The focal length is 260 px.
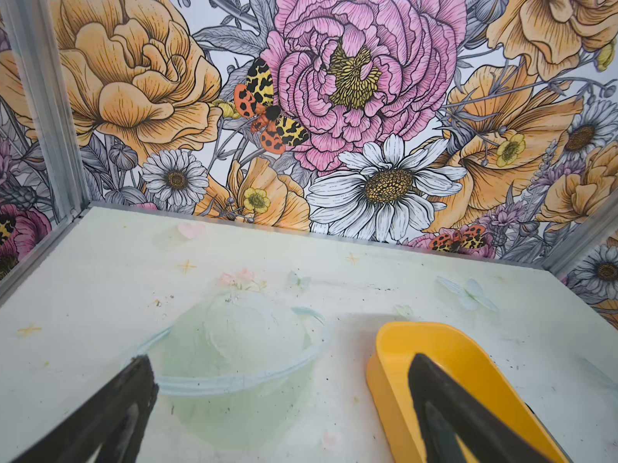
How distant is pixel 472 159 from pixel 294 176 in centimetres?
37.7

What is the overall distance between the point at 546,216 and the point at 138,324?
904mm

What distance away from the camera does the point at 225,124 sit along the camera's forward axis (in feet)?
1.525

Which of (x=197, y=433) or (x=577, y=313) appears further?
(x=577, y=313)

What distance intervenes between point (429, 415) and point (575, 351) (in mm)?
649

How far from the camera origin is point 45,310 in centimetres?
30.7

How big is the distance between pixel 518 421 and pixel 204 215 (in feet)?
1.904

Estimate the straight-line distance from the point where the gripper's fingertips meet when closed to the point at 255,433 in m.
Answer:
0.249

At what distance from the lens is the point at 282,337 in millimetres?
381

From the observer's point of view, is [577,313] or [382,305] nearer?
[382,305]

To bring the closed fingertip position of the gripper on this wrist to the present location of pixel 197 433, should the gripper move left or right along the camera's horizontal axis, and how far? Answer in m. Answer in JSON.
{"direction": "left", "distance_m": 0.107}

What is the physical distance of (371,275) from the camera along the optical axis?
54.7cm

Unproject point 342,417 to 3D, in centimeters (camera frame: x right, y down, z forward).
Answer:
(3.8, 20.8, 32.4)

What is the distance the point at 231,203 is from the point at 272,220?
98 mm

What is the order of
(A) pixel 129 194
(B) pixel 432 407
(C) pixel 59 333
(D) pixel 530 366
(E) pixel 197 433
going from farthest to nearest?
(A) pixel 129 194
(D) pixel 530 366
(C) pixel 59 333
(E) pixel 197 433
(B) pixel 432 407

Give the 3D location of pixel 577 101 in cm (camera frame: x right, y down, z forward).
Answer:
(50.7, -23.3, 54.4)

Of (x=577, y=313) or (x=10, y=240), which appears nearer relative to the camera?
(x=10, y=240)

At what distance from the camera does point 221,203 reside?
553 mm

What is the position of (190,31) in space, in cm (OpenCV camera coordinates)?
(-18.6, -29.3, 38.2)

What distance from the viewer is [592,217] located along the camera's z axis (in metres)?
0.725

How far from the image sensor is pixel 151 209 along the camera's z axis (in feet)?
1.756

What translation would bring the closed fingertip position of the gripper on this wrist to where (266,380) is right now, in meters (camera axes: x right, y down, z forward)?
(-0.045, 0.126, 0.233)

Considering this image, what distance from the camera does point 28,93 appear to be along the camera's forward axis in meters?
0.353

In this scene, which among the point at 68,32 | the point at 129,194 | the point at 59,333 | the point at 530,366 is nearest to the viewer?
the point at 59,333

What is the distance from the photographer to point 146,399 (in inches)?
3.40

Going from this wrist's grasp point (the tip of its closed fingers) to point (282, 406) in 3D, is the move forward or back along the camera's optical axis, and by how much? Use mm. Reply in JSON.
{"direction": "forward", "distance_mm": 217}

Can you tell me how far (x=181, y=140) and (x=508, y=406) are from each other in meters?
0.611
